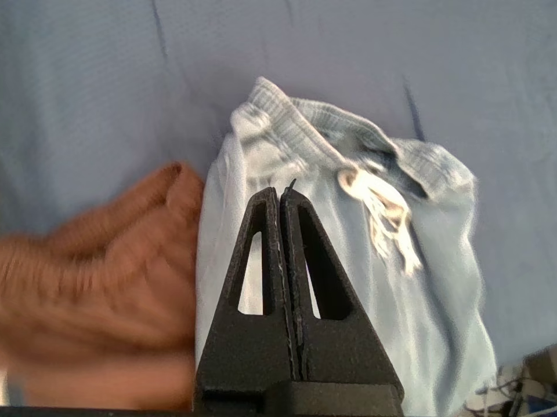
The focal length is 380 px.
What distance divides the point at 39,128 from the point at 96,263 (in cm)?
14.8

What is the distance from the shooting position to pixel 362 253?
0.462 meters

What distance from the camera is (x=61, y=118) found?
0.352 meters

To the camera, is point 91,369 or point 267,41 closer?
point 91,369

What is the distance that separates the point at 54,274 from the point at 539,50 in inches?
36.41

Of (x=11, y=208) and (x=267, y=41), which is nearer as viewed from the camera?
(x=11, y=208)

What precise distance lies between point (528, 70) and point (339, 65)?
0.454 meters

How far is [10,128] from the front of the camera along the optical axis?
343 millimetres

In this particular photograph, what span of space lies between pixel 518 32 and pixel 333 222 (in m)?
0.606

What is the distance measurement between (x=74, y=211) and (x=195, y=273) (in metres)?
0.127

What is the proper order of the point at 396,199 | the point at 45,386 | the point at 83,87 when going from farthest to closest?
the point at 396,199
the point at 83,87
the point at 45,386

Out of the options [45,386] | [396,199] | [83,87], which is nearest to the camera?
[45,386]

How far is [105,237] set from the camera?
1.084ft

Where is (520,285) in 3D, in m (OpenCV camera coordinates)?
(0.399, 0.129, 0.662)

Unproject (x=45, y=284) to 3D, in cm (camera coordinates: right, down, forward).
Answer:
(-18.6, 6.1, 28.7)

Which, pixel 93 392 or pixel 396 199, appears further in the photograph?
pixel 396 199

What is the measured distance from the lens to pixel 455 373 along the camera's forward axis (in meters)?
0.543

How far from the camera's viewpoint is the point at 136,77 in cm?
39.2

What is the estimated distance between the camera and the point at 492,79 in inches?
27.78

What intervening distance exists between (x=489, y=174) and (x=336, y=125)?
1.113ft

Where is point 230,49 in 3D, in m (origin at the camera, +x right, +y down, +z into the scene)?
(-0.058, -0.191, 0.453)

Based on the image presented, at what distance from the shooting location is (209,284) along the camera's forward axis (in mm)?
319

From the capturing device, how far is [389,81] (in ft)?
1.912
